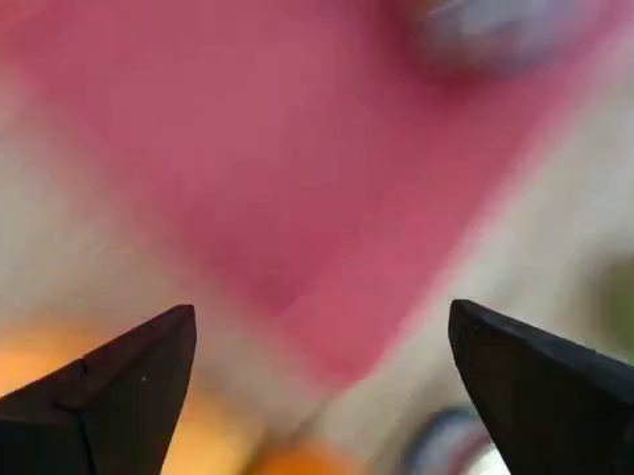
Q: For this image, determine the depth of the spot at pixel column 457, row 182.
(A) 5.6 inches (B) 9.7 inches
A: B
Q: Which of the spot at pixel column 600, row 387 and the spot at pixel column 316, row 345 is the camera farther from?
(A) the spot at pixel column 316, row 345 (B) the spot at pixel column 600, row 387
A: A
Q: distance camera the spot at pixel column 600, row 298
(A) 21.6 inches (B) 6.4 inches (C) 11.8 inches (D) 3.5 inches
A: C
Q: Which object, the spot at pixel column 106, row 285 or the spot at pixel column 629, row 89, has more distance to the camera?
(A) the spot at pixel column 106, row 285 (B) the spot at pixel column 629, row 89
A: B
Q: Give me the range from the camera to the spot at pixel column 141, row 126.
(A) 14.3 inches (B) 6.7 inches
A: B
